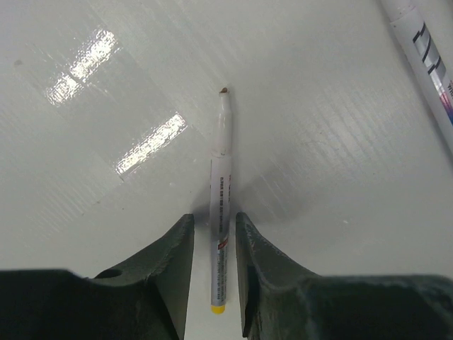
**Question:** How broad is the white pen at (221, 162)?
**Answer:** 1.0 centimetres

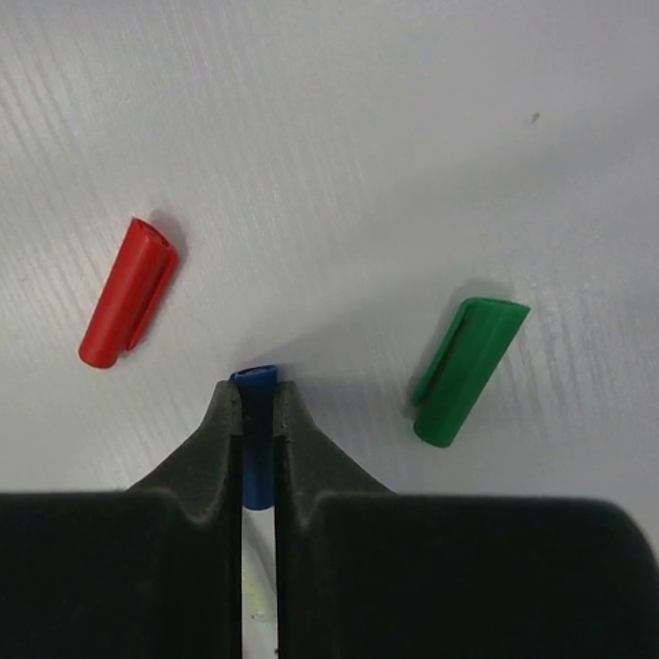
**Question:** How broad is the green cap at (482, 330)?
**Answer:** 1.4 centimetres

